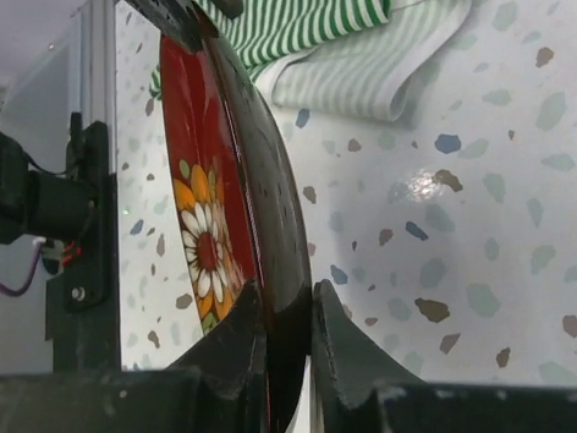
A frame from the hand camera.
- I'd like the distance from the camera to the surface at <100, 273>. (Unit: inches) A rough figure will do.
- 18 in.
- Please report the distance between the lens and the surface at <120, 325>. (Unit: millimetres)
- 442 mm.
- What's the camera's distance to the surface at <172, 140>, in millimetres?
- 216 mm.
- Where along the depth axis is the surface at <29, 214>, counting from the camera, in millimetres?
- 441 mm.
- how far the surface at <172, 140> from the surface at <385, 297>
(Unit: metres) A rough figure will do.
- 0.15 m.
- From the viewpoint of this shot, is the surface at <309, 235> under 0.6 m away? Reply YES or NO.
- YES.
